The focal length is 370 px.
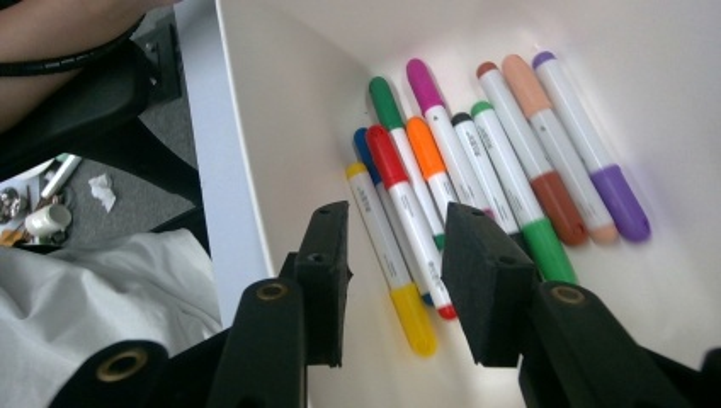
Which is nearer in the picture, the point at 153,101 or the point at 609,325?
the point at 609,325

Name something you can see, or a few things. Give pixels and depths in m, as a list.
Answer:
- markers (483, 162): 0.240 m

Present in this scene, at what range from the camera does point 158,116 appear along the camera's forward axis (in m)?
1.252

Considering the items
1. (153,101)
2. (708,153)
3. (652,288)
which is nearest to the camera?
(708,153)

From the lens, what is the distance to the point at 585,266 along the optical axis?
0.221 metres

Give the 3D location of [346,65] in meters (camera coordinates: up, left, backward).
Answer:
(0.095, 0.010, -0.255)

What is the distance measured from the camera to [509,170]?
0.769 feet

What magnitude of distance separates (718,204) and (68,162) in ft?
5.321

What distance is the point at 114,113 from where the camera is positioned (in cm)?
32.5

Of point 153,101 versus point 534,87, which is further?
point 153,101

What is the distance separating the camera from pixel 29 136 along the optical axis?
337 millimetres

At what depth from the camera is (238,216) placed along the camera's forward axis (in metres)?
0.305

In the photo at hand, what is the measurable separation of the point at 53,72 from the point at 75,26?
0.047m

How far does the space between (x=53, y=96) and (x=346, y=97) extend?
0.281 meters

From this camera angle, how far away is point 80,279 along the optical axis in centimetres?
33.9

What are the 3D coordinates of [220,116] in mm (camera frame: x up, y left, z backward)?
(78, 125, -330)

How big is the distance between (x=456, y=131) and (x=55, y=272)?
0.373 m

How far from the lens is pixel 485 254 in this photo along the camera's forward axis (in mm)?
78
